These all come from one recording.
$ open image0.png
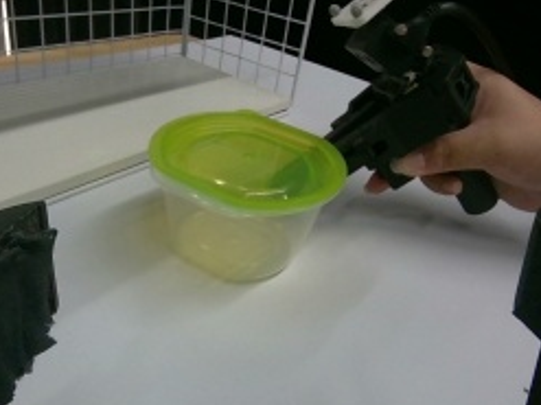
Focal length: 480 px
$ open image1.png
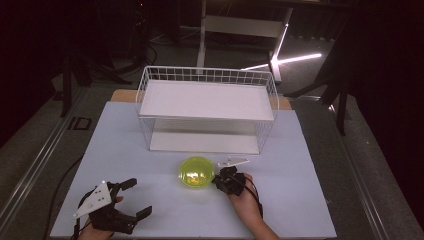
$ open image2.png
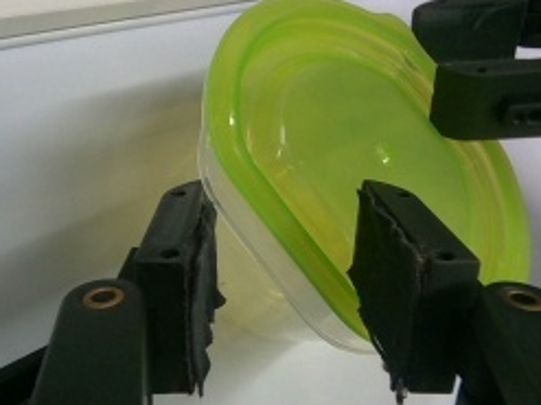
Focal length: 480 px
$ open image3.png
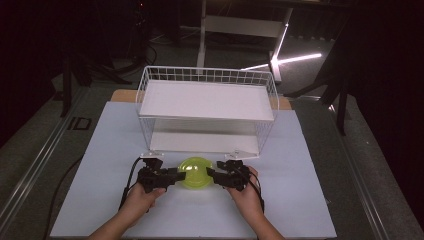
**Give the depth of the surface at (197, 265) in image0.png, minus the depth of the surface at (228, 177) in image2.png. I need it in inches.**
7.0

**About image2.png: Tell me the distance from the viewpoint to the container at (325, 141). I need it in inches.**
4.5

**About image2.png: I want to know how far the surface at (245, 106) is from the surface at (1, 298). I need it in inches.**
3.3

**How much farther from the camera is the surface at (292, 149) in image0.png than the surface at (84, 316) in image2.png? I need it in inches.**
8.7

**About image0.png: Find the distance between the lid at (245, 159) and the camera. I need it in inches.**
11.3

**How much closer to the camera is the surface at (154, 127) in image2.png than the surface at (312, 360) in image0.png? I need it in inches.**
2.1

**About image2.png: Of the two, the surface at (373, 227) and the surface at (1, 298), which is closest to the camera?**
surface at (373, 227)

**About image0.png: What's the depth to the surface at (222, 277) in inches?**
10.3

